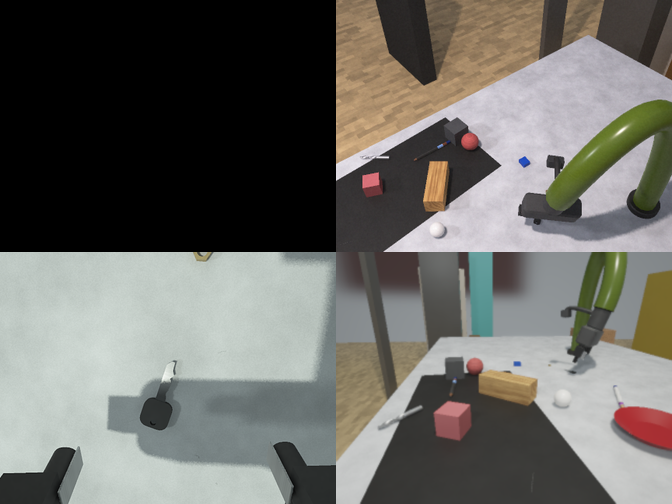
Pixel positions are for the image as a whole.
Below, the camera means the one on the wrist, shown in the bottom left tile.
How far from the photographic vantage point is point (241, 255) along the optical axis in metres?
0.167

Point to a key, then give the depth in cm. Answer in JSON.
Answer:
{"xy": [159, 403], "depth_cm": 18.4}

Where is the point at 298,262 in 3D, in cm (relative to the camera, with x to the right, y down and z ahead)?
(7.6, -6.7, 16.4)

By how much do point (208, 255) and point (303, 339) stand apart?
76 millimetres

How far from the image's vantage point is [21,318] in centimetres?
18.9

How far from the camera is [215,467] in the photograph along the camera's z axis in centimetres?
19.1

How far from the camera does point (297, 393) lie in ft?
0.580

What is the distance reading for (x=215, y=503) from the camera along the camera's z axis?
196mm

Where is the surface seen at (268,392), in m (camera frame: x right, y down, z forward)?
(0.064, 0.009, 0.179)

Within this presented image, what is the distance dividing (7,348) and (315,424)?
0.682 ft

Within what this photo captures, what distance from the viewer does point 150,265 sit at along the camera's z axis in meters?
0.174

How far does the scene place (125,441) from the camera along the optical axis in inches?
7.69

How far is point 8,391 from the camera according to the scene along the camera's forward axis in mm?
199

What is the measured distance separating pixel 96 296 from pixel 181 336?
6.0cm
